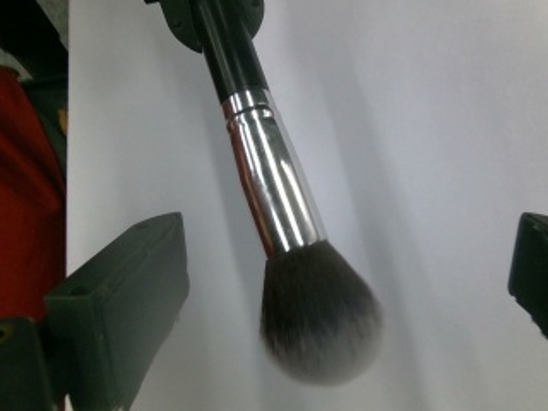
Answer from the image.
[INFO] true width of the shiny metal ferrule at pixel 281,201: 1.7cm
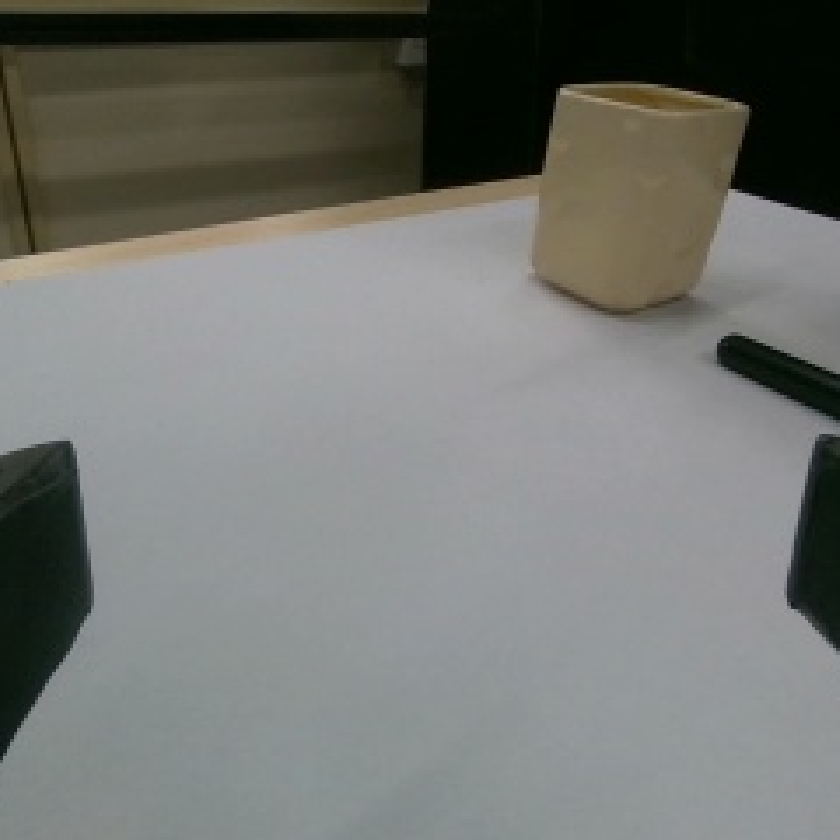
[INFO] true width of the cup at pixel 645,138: 9.6cm
